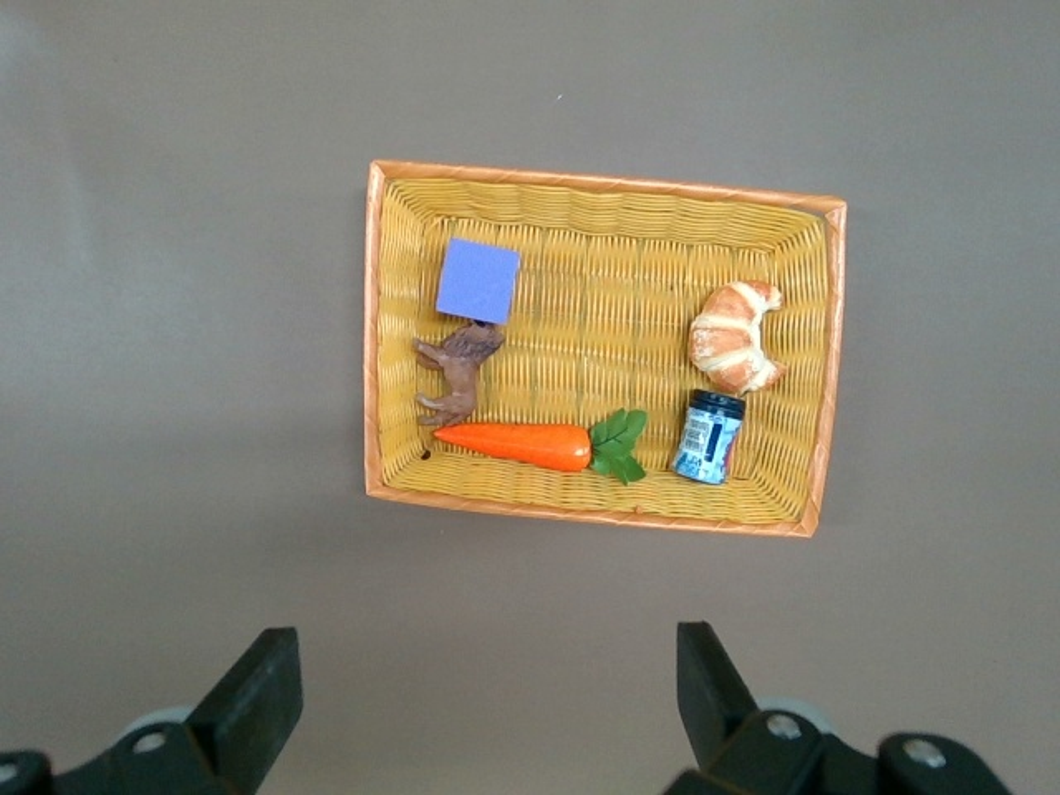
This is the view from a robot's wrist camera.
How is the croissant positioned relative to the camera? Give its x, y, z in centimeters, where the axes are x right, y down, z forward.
16.5, -6.0, 54.8

